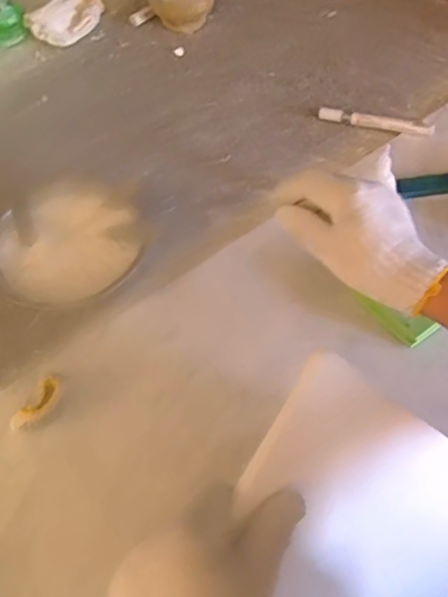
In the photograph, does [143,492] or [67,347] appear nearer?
[143,492]

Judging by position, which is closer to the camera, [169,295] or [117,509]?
[117,509]

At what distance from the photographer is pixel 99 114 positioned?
0.727m

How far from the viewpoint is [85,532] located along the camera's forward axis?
42.6cm

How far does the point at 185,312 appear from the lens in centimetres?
52.1

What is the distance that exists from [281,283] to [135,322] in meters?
0.148

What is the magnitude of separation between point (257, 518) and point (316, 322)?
0.241 metres

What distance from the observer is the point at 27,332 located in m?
0.540

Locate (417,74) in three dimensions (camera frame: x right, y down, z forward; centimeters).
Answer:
(26.0, -29.9, 73.2)

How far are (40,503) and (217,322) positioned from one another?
0.735 feet

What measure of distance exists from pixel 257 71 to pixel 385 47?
18.3 cm

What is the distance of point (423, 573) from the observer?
1.406ft

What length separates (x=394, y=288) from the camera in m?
0.392

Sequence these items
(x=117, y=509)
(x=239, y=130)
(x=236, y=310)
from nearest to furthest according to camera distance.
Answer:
(x=117, y=509) < (x=236, y=310) < (x=239, y=130)

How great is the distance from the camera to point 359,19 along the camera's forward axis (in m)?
0.803

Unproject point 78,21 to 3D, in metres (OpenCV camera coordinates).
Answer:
(-0.207, -0.392, 0.793)

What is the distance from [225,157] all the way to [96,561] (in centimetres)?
46.5

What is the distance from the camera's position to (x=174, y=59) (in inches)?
30.48

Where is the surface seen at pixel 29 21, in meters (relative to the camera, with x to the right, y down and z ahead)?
(-0.271, -0.384, 0.777)

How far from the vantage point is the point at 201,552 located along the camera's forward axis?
0.272m

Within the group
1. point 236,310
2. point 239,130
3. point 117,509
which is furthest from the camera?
point 239,130

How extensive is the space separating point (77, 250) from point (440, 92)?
0.526 meters
